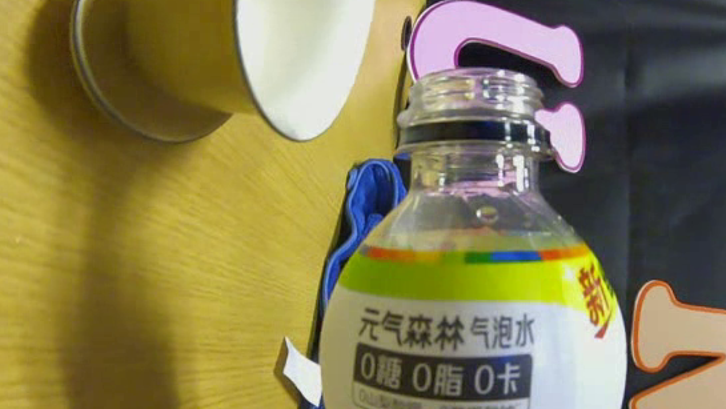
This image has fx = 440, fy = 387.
Is it the case that the spot at pixel (264,248) lies farther from the camera than the spot at pixel (477,243)?
(a) Yes
(b) No
-> (a) Yes
Estimate the camera's range to the spot at pixel (534,389).
(a) 14 mm
(b) 27 mm
(c) 7 mm
(d) 51 mm
-> (d) 51 mm
How much further away from here is the spot at pixel (693,127) than the spot at pixel (520,365)?
(a) 81 mm
(b) 415 mm
(c) 241 mm
(d) 140 mm
-> (b) 415 mm
Give the depth of the spot at pixel (197,352) relative to the camera.
(a) 202 mm
(b) 439 mm
-> (a) 202 mm
What's the length of the vector from the spot at pixel (706,261) to the spot at pixel (197,352)?
(a) 582 mm
(b) 1265 mm
(c) 2751 mm
-> (a) 582 mm
how far is the spot at pixel (534,389) from the spot at pixel (264,248) in real life
(a) 243 mm
(b) 159 mm
-> (a) 243 mm
I want to know how far the spot at pixel (706,261) is from the camera.
(a) 199 mm
(b) 93 mm
(c) 911 mm
(d) 426 mm
-> (d) 426 mm
Determine the distance from the spot at pixel (520,365) to the spot at pixel (693,127).
(a) 619 mm
(b) 1260 mm
-> (a) 619 mm
